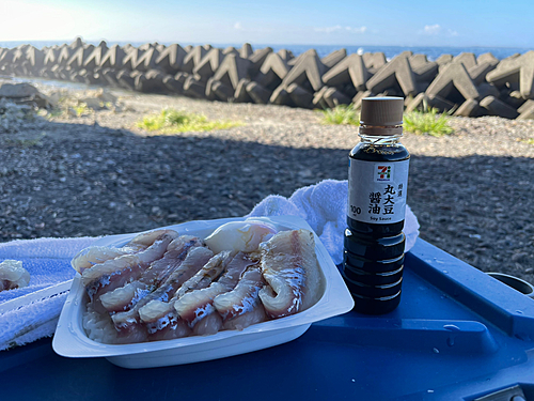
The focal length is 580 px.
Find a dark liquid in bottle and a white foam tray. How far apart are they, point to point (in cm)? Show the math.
Dark liquid in bottle: pixel (374, 249), depth ~ 37.2 cm
White foam tray: pixel (202, 344), depth ~ 32.6 cm
Difference in the image plane ~ 11.6 cm
Depth difference = 37.2 - 32.6 = 4.6 cm
Distance = sqrt(difference in the image plane**2 + depth difference**2) = sqrt(11.6**2 + 4.6**2) = 12.5 cm
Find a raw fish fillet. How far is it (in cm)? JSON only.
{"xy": [115, 252], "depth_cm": 38.1}
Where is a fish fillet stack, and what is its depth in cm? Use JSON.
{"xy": [198, 282], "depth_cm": 35.6}
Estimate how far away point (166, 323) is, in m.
0.323
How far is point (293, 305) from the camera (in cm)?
33.4
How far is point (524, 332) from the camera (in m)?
0.381
